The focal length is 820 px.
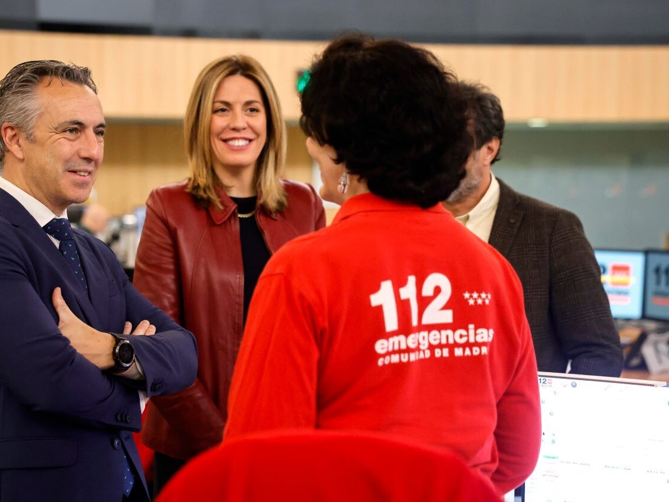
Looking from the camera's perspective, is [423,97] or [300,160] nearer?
[423,97]

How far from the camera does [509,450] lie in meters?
1.26

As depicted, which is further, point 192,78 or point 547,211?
point 192,78

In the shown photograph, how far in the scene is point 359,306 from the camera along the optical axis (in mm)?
1035

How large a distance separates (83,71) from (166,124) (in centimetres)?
690

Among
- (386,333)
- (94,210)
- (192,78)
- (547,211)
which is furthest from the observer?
(192,78)

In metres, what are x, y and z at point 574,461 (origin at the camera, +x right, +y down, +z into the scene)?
(0.42, 0.37, 1.46)

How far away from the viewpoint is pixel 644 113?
8.55 meters

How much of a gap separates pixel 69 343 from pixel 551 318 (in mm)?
1176

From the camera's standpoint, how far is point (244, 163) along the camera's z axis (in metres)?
2.17

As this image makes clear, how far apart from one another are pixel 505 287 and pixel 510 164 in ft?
27.7

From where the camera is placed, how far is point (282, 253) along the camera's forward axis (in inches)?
41.5

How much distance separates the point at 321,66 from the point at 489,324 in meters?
0.42

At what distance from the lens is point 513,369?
1213 mm

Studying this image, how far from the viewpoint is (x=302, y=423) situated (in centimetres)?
104

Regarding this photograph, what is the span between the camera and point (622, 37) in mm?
8690

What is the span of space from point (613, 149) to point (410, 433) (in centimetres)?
894

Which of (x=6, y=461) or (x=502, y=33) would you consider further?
(x=502, y=33)

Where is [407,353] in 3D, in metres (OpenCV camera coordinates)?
(0.09, 0.13, 1.05)

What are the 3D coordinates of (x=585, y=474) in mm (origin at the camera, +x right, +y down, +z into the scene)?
(434, 388, 1451)

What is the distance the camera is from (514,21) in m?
8.55

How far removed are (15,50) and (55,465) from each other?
22.9ft

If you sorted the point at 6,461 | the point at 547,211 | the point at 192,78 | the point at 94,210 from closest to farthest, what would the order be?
the point at 6,461 < the point at 547,211 < the point at 94,210 < the point at 192,78
